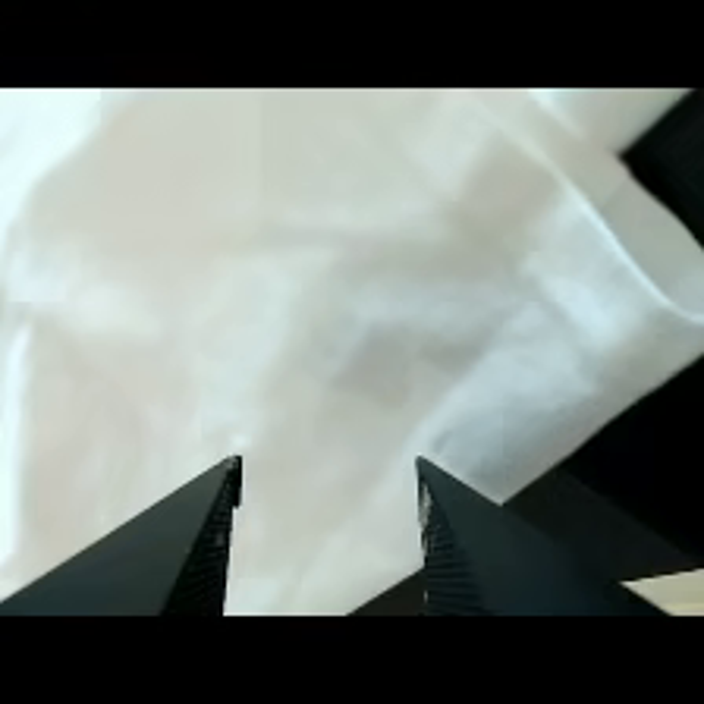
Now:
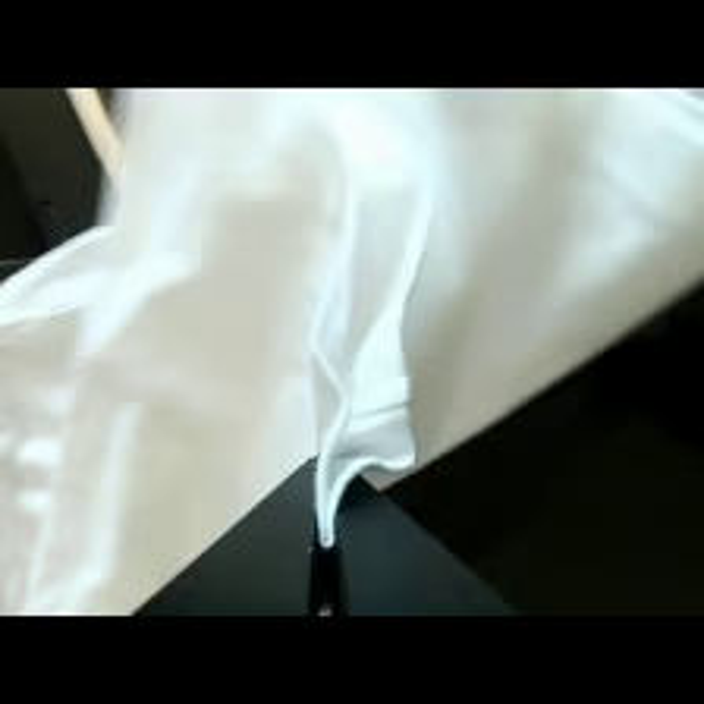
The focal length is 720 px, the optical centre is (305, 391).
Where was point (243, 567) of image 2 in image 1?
on the gripper
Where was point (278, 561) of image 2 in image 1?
on the gripper
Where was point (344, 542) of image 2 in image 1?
on the gripper
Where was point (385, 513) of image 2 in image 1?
on the gripper
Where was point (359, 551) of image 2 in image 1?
on the gripper
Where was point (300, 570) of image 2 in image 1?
on the gripper
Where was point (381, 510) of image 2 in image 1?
on the gripper
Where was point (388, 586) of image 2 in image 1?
on the gripper
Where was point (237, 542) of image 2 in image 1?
on the gripper
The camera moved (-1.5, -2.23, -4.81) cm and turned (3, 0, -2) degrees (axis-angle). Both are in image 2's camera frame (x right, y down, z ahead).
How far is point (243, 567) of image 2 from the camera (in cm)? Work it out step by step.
In image 1: it moves with the camera, so can't triangulate
Depth by eye ≈ 11.1 cm
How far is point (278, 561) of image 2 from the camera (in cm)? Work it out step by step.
In image 1: it moves with the camera, so can't triangulate
Depth by eye ≈ 11.3 cm
